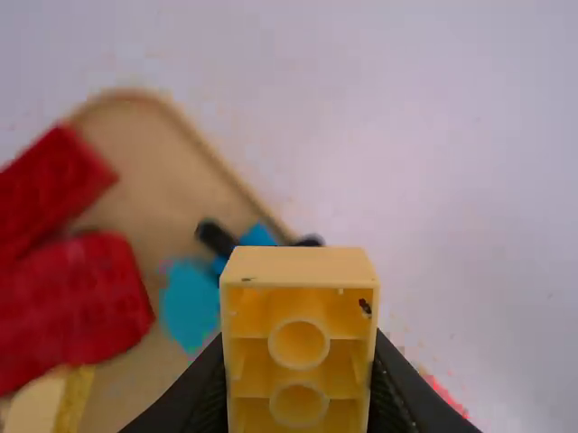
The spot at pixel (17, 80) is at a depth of 17.9 cm.
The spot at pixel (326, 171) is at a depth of 19.3 cm.
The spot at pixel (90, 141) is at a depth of 18.0 cm.
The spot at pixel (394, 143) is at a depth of 19.5 cm.
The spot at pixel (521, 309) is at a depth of 20.6 cm.
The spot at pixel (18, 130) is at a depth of 18.1 cm.
